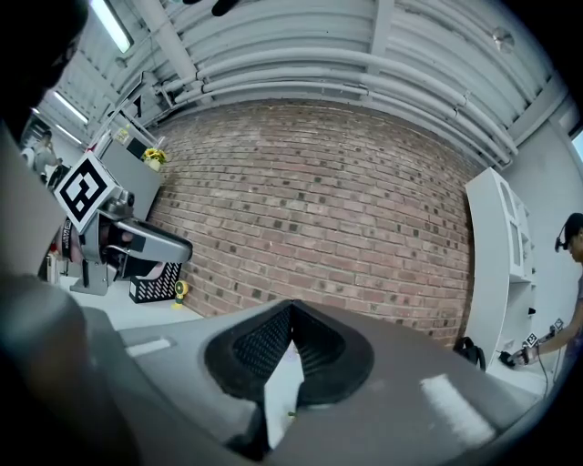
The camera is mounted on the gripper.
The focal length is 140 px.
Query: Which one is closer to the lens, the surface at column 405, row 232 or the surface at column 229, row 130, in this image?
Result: surface at column 405, row 232
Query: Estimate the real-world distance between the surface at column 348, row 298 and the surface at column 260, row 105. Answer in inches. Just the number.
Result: 64.7
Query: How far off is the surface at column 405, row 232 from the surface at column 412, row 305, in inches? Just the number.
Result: 15.0
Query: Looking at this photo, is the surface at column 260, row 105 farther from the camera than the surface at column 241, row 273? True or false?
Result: True.
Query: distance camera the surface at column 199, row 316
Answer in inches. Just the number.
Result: 23.2
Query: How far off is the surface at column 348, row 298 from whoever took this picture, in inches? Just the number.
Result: 22.4
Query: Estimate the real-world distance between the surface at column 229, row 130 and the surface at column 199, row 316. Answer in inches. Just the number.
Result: 52.8
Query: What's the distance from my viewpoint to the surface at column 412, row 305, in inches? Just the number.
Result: 20.4
